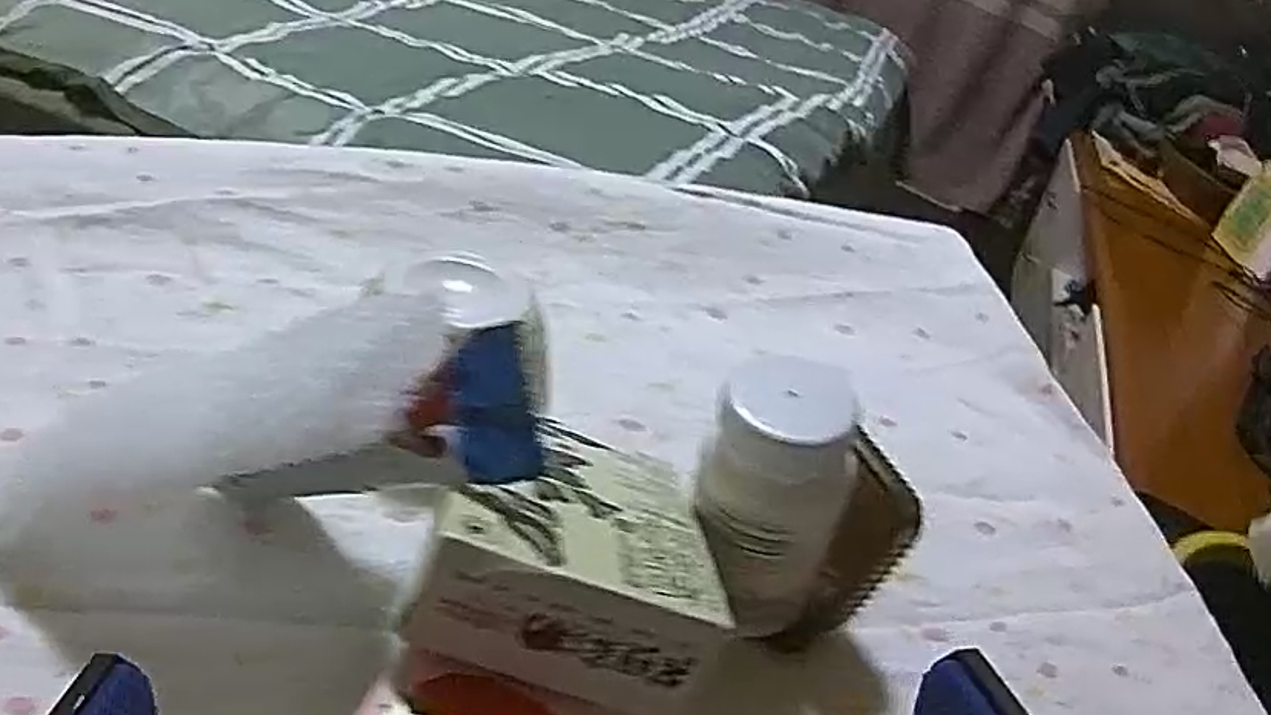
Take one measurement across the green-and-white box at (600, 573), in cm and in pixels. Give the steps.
Real size ≈ 7.3 cm
Opposite edges: (434, 522), (730, 613)
Size in the image = √((730 − 434)² + (613 − 522)²) = 310 px
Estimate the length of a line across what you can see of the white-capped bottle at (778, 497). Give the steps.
Real size ≈ 4.7 cm
Opposite edges: (696, 470), (846, 520)
Size in the image = √((846 − 696)² + (520 − 470)²) = 158 px
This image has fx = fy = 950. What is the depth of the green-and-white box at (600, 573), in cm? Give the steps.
Distance = focal length × real size / size in the image = 950 × 7.3 / 310 = 22.4 cm
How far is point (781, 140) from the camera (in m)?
1.21
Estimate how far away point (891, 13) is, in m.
2.74
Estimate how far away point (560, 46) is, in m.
1.43
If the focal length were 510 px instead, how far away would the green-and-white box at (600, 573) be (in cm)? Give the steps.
Distance = focal length × real size / size in the image = 510 × 7.3 / 310 = 12.0 cm
